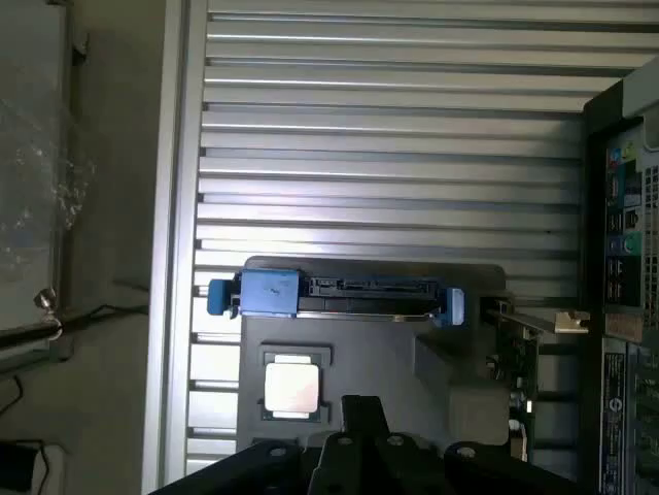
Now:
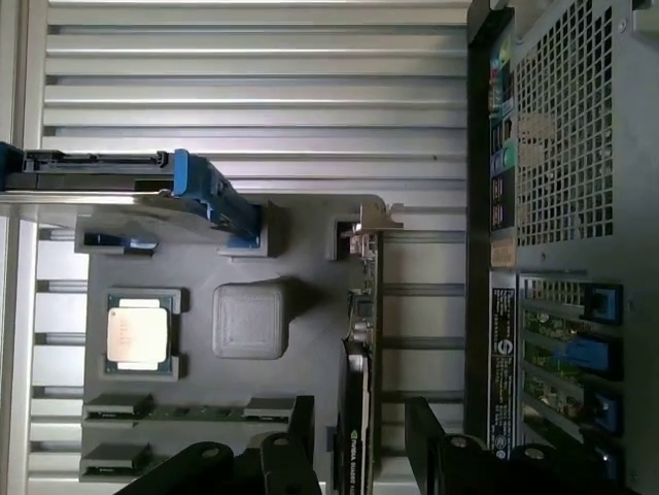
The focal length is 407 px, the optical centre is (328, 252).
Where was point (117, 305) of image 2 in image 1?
[273, 361]
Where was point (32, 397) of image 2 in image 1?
[188, 437]
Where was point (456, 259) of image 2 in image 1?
hidden
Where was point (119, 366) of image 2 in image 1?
[274, 414]
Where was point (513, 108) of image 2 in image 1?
[639, 205]
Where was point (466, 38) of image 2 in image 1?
[584, 128]
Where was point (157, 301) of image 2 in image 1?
[308, 358]
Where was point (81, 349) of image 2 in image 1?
[233, 396]
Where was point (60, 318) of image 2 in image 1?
[209, 366]
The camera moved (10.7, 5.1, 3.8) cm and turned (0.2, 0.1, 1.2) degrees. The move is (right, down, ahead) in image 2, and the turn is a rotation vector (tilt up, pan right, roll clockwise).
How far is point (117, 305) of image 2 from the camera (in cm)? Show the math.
Match in image 1: (273, 361)
Lens distortion: small
Without the rotation = (273, 361) rotated by (-0.2, -0.1, -1.2) degrees = (275, 364)
Parallax in x = 275 - 117 = 158 px
Pixels from centre = 275 - 328 = -53 px
Depth = (focal length * move right - pixels from centre * move ahead) / parallax = (407 * 10.7 - (-53) * 3.8) / 158 = (4354.9 - (-201.4)) / 158 = 4556.3 / 158 = 28.8 cm
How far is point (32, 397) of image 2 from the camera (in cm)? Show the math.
Match in image 1: (188, 437)
Lens distortion: small
Without the rotation = (188, 437) rotated by (-0.2, -0.1, -1.2) degrees = (191, 442)
Parallax in x = 191 - 32 = 159 px
Pixels from centre = 191 - 328 = -137 px
Depth = (focal length * move right - pixels from centre * move ahead) / parallax = (407 * 10.7 - (-137) * 3.8) / 159 = (4354.9 - (-520.6)) / 159 = 4875.5 / 159 = 30.7 cm
